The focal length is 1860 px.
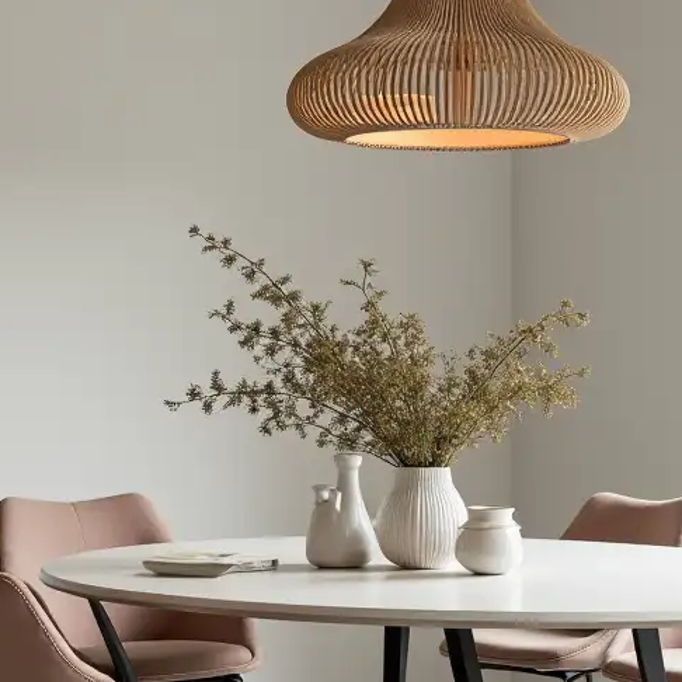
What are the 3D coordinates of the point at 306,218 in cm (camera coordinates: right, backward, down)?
(-12, -641, -42)

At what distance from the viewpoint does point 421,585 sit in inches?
148

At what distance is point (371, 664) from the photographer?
21.2 feet

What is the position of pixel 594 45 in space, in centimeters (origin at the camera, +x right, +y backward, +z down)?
(89, -656, -103)

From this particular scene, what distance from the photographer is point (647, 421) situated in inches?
249

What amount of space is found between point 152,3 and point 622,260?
5.94ft

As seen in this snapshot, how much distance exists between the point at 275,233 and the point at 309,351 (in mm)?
2334

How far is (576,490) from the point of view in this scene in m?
6.59

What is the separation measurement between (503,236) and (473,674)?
3.45 m

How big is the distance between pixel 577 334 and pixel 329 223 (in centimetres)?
96

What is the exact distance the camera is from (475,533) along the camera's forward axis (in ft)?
12.8

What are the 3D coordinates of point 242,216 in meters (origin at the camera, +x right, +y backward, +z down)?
(-0.33, -6.27, -0.41)

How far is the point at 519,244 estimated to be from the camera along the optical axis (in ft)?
22.7

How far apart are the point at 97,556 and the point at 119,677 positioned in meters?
0.30

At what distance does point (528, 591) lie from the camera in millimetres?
3586

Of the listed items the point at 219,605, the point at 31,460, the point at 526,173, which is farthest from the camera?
the point at 526,173

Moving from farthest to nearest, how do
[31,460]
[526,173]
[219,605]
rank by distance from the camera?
[526,173]
[31,460]
[219,605]

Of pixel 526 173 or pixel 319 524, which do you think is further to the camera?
pixel 526 173

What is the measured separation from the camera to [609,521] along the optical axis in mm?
5255

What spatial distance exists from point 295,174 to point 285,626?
1.53 metres

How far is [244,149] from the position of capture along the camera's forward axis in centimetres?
628

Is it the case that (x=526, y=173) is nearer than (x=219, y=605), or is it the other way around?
(x=219, y=605)

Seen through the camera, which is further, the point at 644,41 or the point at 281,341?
the point at 644,41
